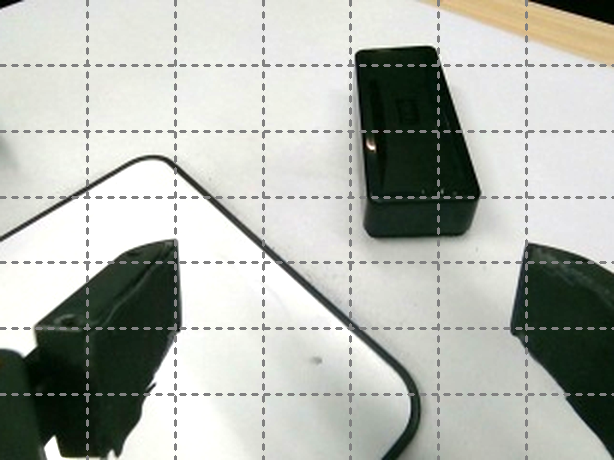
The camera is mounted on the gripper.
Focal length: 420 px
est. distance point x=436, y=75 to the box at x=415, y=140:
5.5 cm
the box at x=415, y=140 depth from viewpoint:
20.0 cm
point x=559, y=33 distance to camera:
30.6 cm
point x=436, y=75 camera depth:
22.9 cm
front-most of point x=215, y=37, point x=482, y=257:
point x=482, y=257
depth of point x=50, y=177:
24.7 cm
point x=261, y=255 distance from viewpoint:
19.5 cm
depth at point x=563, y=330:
8.1 cm
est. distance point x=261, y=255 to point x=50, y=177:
14.9 cm
